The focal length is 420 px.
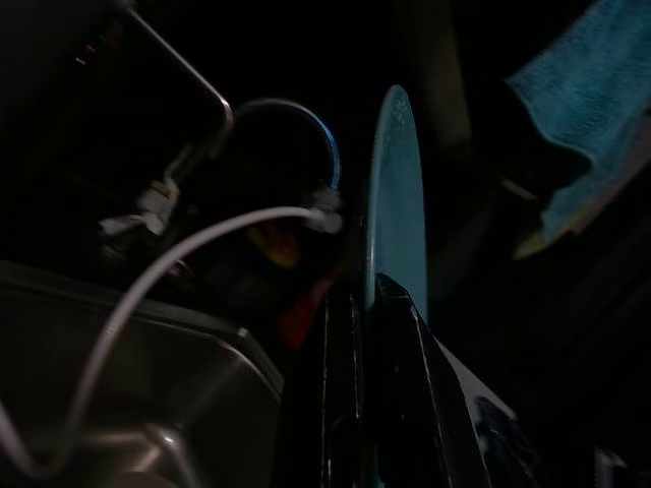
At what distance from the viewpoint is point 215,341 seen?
0.60m

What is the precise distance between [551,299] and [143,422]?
2.568ft

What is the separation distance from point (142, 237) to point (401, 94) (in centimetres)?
38.8

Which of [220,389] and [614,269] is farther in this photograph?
[614,269]

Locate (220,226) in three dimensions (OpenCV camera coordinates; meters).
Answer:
(-0.112, -0.014, 0.424)

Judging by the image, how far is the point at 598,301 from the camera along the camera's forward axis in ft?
2.77

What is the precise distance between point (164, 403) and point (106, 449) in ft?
0.29

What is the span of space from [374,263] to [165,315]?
1.600ft

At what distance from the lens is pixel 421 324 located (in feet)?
0.27

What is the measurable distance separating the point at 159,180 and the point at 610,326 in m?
0.88

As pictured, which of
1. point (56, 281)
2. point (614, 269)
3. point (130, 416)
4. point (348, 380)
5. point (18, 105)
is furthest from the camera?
point (614, 269)

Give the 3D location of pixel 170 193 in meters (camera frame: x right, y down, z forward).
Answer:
(-0.180, -0.052, 0.467)

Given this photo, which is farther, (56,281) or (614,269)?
(614,269)

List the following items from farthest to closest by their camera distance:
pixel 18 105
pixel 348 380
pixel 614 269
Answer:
pixel 614 269
pixel 18 105
pixel 348 380

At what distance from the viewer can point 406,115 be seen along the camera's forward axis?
197 mm

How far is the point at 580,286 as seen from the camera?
0.85 meters

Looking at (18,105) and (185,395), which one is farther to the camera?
(185,395)

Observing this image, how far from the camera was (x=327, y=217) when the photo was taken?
0.51m

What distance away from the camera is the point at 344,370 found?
7.1 centimetres

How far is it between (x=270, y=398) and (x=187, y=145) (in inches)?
14.70

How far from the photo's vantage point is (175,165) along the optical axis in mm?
480

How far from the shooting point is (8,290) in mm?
363

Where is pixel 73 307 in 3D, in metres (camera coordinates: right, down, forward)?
(-0.258, 0.069, 0.415)
